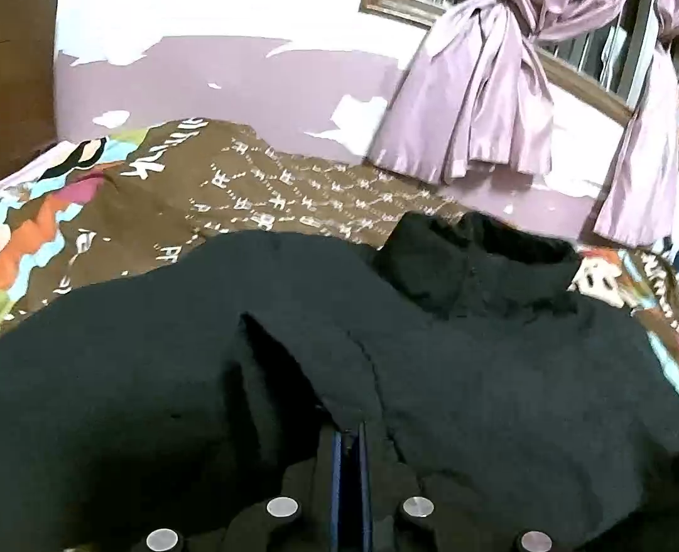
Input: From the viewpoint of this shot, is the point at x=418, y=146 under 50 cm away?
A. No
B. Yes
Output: A. No
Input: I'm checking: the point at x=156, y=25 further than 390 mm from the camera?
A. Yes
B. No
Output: A. Yes
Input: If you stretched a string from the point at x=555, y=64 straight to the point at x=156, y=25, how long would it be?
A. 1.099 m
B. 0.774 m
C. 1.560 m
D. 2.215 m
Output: A. 1.099 m
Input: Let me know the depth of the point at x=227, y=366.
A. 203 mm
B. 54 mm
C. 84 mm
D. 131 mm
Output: A. 203 mm
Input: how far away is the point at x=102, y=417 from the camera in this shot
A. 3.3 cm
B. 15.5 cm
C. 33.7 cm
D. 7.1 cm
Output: B. 15.5 cm
